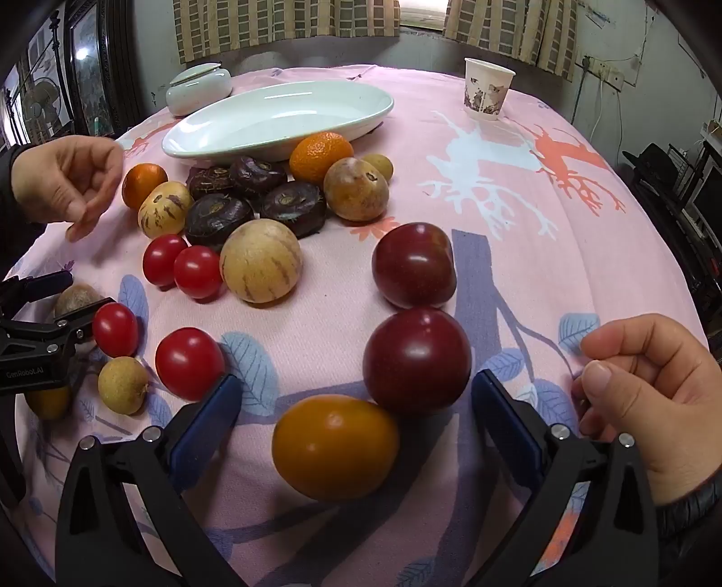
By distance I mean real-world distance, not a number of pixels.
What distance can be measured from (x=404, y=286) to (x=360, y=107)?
0.28 metres

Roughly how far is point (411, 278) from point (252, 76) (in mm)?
676

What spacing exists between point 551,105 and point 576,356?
1.15 metres

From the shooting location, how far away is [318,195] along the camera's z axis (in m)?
0.16

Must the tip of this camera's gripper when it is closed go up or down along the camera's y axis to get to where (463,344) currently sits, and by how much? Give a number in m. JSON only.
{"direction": "up", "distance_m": 0.020}

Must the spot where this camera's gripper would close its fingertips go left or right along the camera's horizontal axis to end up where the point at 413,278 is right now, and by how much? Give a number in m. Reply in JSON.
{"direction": "right", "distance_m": 0.022}

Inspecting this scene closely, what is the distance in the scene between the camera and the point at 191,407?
0.08 metres

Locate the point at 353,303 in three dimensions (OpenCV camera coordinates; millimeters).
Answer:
(-2, 4, 136)

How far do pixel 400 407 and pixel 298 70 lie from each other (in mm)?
691

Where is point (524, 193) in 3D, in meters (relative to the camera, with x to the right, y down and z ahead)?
(0.137, -0.084, 0.188)

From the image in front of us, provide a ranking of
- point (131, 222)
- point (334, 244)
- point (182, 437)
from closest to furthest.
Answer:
1. point (182, 437)
2. point (334, 244)
3. point (131, 222)

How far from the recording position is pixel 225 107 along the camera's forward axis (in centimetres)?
28.9

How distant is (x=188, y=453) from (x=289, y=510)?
1.82 inches

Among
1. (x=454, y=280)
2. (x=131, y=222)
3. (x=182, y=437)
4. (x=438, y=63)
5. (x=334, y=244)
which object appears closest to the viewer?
(x=182, y=437)

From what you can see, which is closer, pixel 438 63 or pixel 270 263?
pixel 270 263

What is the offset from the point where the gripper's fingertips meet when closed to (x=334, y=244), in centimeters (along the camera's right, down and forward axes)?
(-1.5, -6.6, 2.9)

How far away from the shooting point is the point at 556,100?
65.8cm

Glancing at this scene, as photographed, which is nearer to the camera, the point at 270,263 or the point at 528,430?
the point at 528,430

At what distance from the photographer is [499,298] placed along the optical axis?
13.4 cm

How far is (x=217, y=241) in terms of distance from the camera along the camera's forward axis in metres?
0.14

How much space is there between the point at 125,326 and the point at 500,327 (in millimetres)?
195

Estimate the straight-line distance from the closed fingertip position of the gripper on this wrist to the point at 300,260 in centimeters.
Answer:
6.1

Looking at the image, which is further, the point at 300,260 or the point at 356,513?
the point at 300,260

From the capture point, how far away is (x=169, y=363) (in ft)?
0.30

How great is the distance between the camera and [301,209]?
15.2cm

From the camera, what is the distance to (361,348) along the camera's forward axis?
0.399ft

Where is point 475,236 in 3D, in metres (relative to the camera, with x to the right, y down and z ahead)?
(0.074, -0.036, 0.160)
